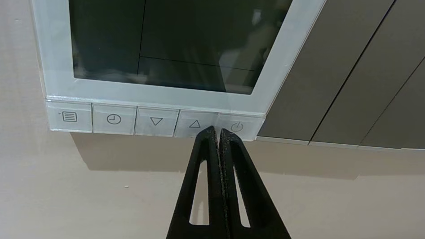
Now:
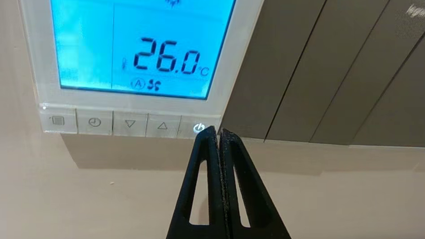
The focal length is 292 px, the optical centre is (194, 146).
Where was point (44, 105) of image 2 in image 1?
[53, 98]
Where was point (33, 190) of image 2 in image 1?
[37, 193]
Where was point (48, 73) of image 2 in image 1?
[59, 58]
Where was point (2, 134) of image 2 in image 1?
[2, 131]
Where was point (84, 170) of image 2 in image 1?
[96, 172]
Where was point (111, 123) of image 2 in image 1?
[133, 121]
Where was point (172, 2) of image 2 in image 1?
out of view
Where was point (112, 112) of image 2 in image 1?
[136, 108]
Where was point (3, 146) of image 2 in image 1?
[3, 145]
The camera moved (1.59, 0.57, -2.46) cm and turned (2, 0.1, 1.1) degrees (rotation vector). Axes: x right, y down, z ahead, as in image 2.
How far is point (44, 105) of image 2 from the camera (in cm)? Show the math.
Match in image 1: (53, 98)
Lens distortion: small
Without the rotation = (53, 98) rotated by (-2, -0.1, -1.1) degrees = (52, 111)
Parallax in x = 52 - 44 = 8 px, too small to triangulate
Estimated depth ≈ 13.0 cm
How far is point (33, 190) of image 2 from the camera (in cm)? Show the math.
Match in image 1: (37, 193)
Lens distortion: small
Without the rotation = (37, 193) rotated by (-2, -0.1, -1.1) degrees = (36, 207)
Parallax in y = 207 - 190 = 17 px
Pixels from centre = 207 - 146 = 61 px
Depth = (focal length * move down - pixels from centre * move ahead) / parallax = (292 * 0.57 - 61 * (-2.46)) / 17 = (166.44 - (-150.06)) / 17 = 316.5 / 17 = 18.6 cm
